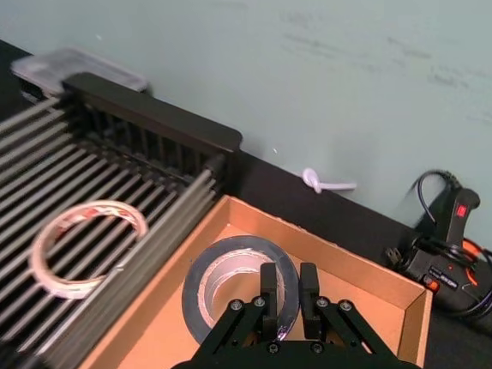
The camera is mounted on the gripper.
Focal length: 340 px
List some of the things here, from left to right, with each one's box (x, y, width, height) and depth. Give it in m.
- clear plastic container: [11, 47, 136, 50]; 0.435 m
- white tape roll: [29, 200, 119, 99]; 0.287 m
- white plastic hook: [302, 168, 55, 26]; 0.398 m

